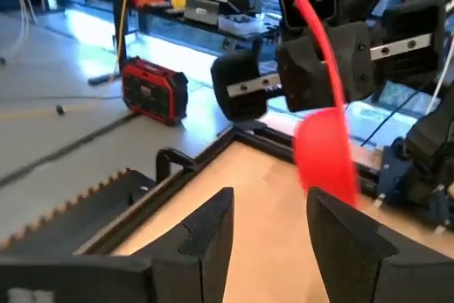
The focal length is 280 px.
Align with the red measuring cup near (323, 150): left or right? right
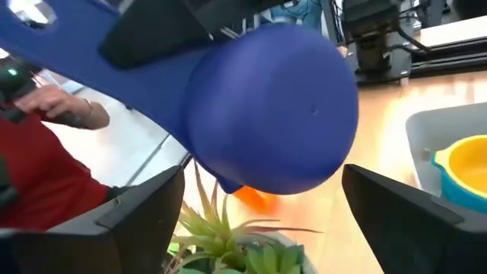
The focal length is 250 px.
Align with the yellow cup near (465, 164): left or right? right
